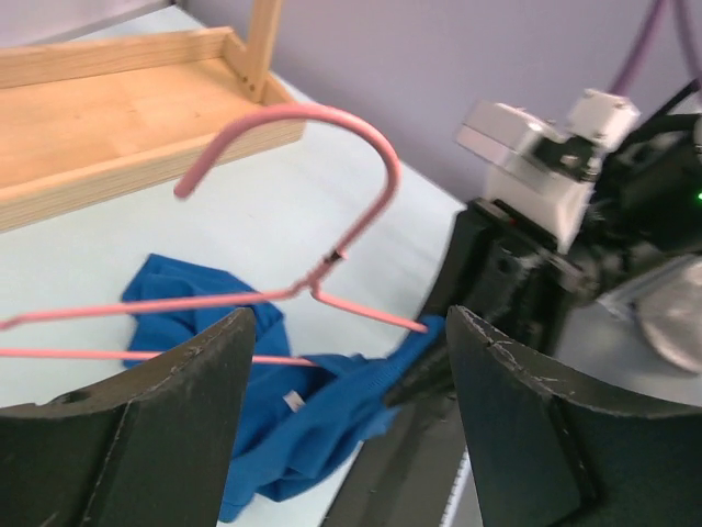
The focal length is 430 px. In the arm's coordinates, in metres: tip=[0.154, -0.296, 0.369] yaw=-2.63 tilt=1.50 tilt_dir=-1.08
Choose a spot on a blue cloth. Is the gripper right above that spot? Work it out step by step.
Blue cloth: pixel (289, 447)
Where the gripper would land: (264, 440)
Gap right in the picture ~ 0.019 m
Gap up in the picture ~ -0.004 m
Picture right, in the arm's axes = (cos(yaw), sin(yaw)) = (cos(-2.63), sin(-2.63)) = (-0.872, -0.490)
Picture up, in the arm's axes = (-sin(yaw), cos(yaw)) = (0.490, -0.872)
Move = gap right * picture right + gap up * picture up = 0.019 * (-0.872, -0.490) + (-0.004) * (0.490, -0.872) = (-0.019, -0.006) m
New position = tip + move = (0.154, -0.296) + (-0.019, -0.006) = (0.135, -0.302) m
Distance to move = sqrt((-0.019)**2 + (-0.006)**2) = 0.01992 m
Lined up (within 0.02 m)? 0.01992 < 0.02, so yes
